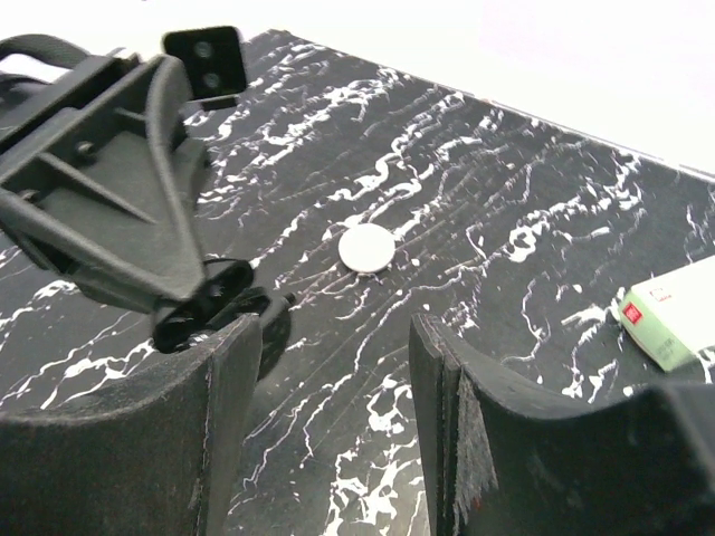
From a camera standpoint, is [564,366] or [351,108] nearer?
[564,366]

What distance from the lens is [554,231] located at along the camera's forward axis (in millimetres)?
401

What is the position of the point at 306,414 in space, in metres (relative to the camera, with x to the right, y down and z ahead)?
(-0.037, 0.103, 0.318)

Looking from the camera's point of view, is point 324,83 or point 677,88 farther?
point 324,83

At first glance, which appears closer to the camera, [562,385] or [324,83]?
[562,385]

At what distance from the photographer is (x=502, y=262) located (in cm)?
38.6

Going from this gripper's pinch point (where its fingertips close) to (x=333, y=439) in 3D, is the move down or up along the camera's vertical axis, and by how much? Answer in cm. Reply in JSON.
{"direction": "down", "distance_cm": 10.0}

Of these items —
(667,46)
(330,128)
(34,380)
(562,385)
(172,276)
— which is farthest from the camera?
(330,128)

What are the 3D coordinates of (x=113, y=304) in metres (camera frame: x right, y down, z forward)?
(-0.111, 0.015, 0.197)

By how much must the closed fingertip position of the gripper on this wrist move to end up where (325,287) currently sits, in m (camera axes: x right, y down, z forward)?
(-0.021, -0.003, 0.239)

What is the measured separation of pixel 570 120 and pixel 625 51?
0.082 m

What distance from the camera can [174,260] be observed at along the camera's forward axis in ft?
0.529

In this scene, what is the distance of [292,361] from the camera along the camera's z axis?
34.6cm

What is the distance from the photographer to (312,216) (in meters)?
0.446

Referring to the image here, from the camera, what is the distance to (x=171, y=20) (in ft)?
2.118

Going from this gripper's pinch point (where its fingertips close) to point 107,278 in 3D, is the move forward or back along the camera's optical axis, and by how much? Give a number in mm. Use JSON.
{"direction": "forward", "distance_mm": 36}

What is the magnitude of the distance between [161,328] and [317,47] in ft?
2.102

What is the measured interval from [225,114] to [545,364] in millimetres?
496

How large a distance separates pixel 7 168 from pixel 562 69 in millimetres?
523

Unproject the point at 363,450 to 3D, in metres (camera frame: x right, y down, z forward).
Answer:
(0.004, 0.121, 0.298)

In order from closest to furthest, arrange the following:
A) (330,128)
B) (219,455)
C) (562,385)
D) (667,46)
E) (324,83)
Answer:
1. (219,455)
2. (562,385)
3. (667,46)
4. (330,128)
5. (324,83)

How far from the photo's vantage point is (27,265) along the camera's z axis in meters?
0.444

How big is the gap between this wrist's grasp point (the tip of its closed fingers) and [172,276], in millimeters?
61

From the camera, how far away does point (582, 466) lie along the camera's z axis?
46 millimetres

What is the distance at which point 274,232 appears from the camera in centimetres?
43.6

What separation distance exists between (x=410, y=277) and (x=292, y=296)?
104mm

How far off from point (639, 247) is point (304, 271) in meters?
0.297
